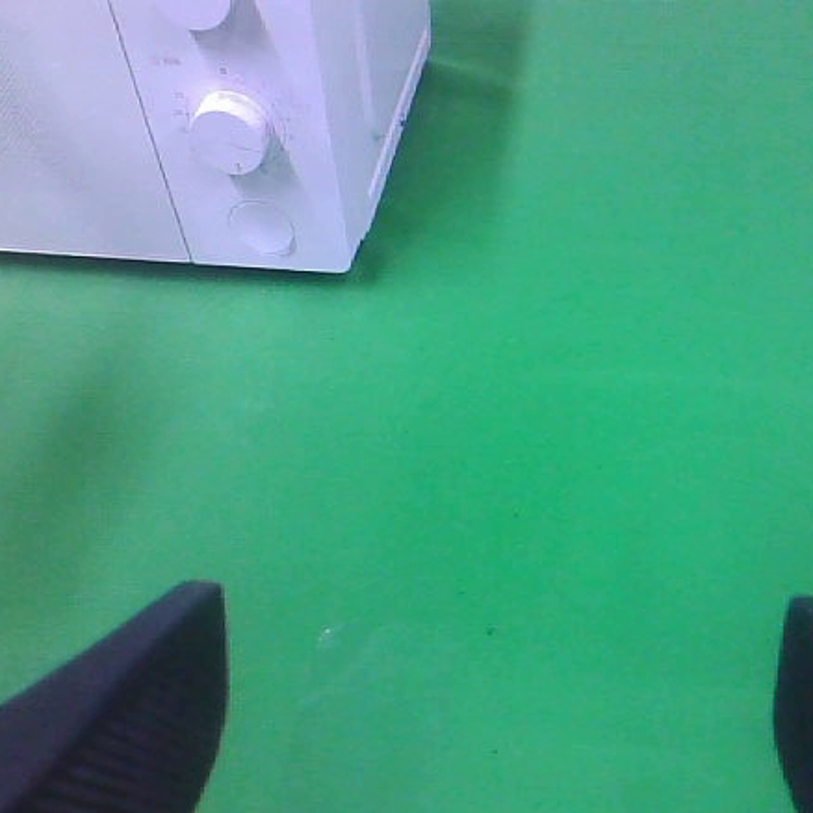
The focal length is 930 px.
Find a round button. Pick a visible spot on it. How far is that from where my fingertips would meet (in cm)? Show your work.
Where the fingertips would meet: at (514, 653), depth ≈ 12.0 cm
Round button: at (258, 223), depth ≈ 50.0 cm
Forward = object depth − fingertip depth = 50.0 − 12.0 = 38.0 cm
Right of the fingertips ≈ -13.7 cm
Down from the fingertips ≈ -13.3 cm
Total distance = √(forward² + right² + down²) = √(38.0² + (-13.7)² + (-13.3)²) = 42.5 cm
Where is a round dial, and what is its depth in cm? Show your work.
Location: (234, 138)
Edge pixels: (215, 167), (249, 99)
Size in the image = √((249 − 215)² + (167 − 99)²) = 76 px
True size ≈ 3.7 cm
Depth = focal length × true size ÷ size in the image = 930 × 3.7 ÷ 76 = 45.3 cm
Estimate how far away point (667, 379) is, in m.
0.494
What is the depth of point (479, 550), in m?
0.422
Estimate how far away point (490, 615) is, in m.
0.401
